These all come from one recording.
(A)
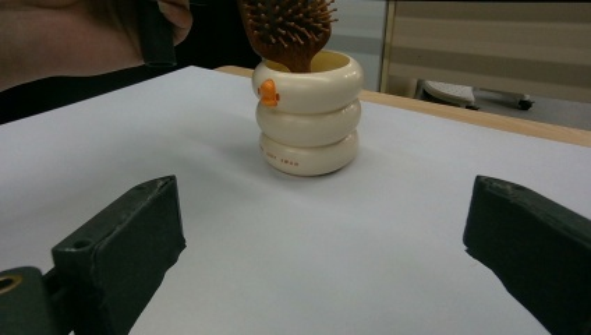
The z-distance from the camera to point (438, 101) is 1.853 metres.
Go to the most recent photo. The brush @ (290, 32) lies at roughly 0.265 metres from the camera.
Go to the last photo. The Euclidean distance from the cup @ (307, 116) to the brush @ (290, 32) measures 0.076 metres.
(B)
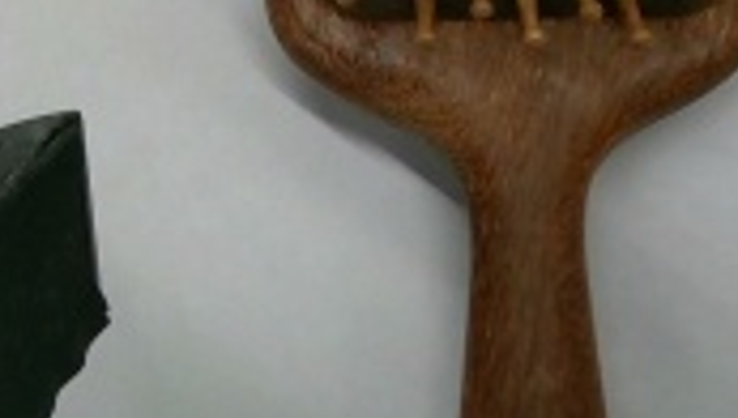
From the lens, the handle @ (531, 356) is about 0.133 metres away.
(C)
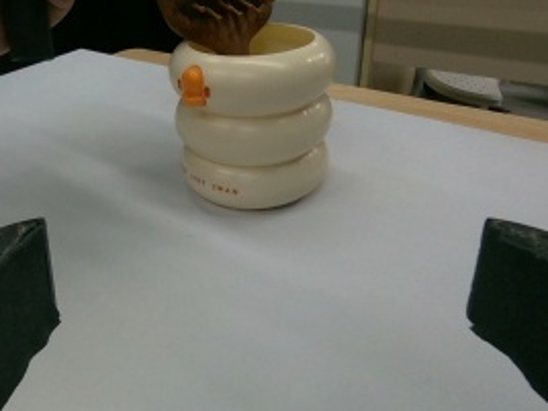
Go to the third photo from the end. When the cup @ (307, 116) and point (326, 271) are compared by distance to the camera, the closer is point (326, 271).
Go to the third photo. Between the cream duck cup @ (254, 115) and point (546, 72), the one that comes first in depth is the cream duck cup @ (254, 115).
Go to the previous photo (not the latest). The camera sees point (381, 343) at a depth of 0.151 metres.
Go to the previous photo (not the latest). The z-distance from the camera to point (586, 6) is 0.137 metres.
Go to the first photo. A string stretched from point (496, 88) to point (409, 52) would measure 0.392 metres.
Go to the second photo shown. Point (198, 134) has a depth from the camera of 0.158 metres.
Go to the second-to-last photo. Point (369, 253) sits 0.153 metres from the camera.
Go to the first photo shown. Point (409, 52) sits 1.364 metres from the camera.
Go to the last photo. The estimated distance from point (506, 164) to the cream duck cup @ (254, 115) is 0.203 metres.
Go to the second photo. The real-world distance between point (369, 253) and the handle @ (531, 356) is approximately 0.033 metres.
